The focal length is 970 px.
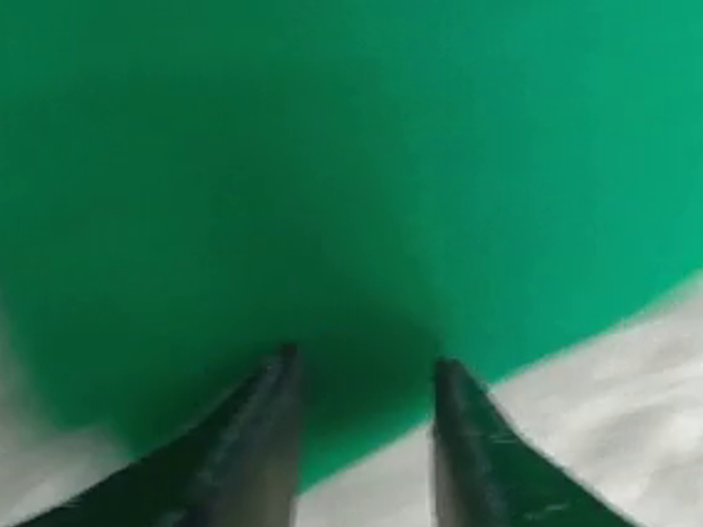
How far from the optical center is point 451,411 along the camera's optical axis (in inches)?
4.64

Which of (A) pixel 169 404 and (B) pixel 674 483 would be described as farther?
(B) pixel 674 483

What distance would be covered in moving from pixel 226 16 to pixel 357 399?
71 millimetres

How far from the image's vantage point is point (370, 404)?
0.572 ft

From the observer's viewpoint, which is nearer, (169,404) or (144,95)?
(144,95)

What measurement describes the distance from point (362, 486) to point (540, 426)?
5.0 centimetres

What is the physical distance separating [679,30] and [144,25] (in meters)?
0.10

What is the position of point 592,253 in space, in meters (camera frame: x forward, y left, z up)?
(0.190, -0.048, 0.002)

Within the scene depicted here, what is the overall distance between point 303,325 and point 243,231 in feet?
0.07

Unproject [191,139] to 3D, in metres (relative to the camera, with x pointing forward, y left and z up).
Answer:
(0.146, 0.024, 0.018)

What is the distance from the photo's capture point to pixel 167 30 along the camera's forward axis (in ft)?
0.45

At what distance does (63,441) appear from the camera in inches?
6.71

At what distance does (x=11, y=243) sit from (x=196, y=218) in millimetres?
27

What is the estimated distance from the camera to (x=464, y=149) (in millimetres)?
167

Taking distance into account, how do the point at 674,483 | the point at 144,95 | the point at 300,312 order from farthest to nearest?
the point at 674,483
the point at 300,312
the point at 144,95

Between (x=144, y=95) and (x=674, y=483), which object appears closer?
(x=144, y=95)

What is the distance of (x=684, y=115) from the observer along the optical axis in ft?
0.62

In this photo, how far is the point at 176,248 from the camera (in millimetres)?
153

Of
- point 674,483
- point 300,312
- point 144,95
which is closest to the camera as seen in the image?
point 144,95

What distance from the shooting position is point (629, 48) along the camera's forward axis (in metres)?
0.18

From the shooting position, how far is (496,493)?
91 mm

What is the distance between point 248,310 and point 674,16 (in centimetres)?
9.6

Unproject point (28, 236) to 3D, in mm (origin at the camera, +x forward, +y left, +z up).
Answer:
(146, 48, 4)
